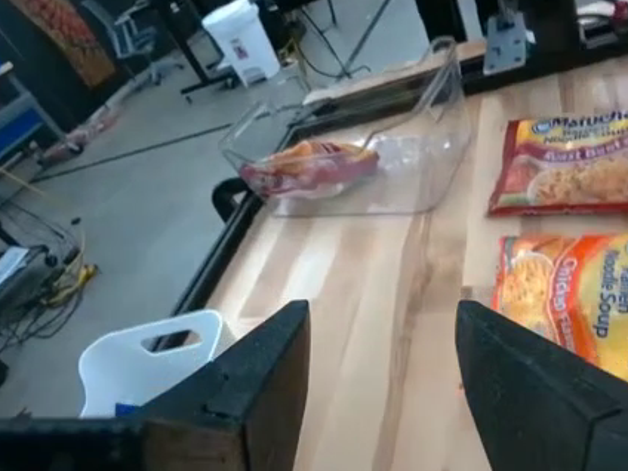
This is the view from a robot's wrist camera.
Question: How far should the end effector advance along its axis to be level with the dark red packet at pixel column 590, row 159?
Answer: Roughly 29.2cm

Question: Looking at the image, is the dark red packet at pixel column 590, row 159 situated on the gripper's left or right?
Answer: Right

